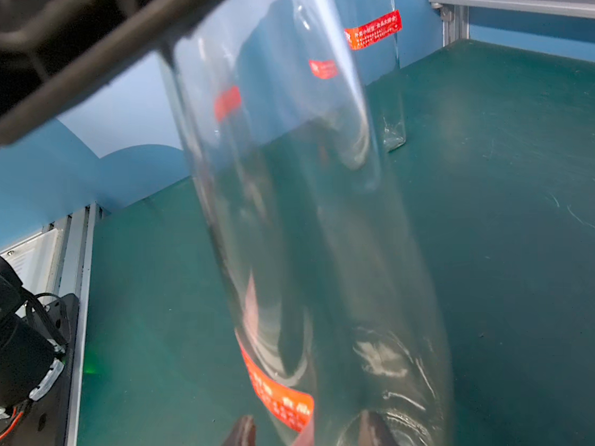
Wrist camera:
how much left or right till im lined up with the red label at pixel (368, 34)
Roughly 71 mm right.
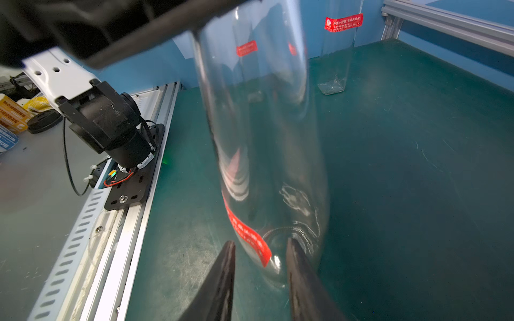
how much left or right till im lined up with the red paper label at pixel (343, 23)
Roughly 159 mm right.
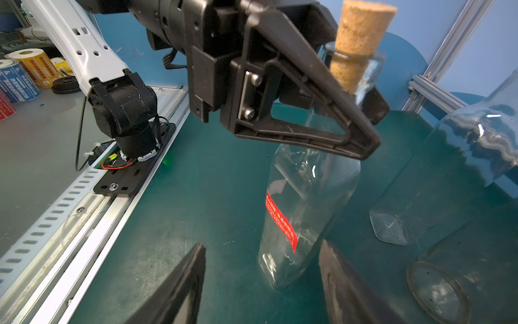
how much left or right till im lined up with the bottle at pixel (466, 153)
Roughly 218 mm right.
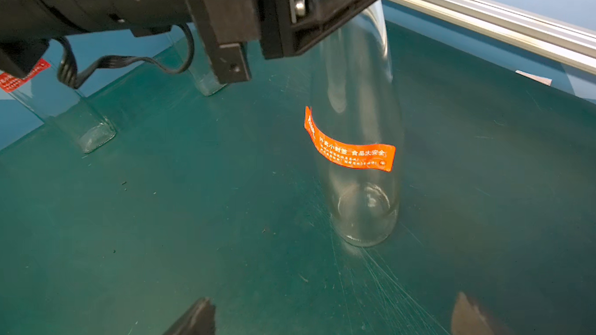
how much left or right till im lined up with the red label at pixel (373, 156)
Roughly 33 mm right.
